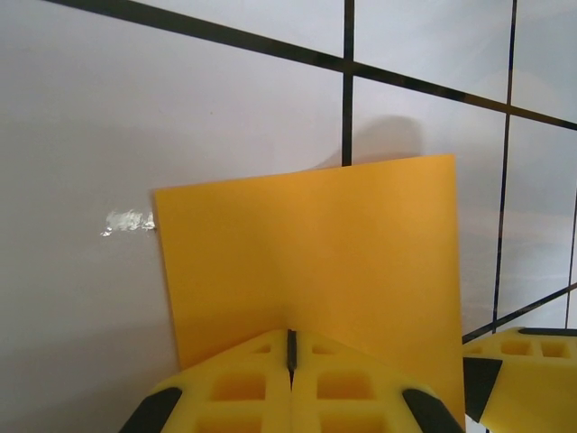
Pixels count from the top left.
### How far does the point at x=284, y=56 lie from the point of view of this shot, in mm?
88 millimetres.

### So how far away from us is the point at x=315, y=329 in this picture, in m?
About 0.097 metres from the camera.

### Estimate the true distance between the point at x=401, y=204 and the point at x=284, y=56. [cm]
The distance is about 5.2 centimetres.

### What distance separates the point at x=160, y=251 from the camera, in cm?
Roughly 7.5 centimetres from the viewpoint.

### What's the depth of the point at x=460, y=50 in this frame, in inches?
Its depth is about 5.2 inches.

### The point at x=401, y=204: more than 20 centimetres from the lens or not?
no

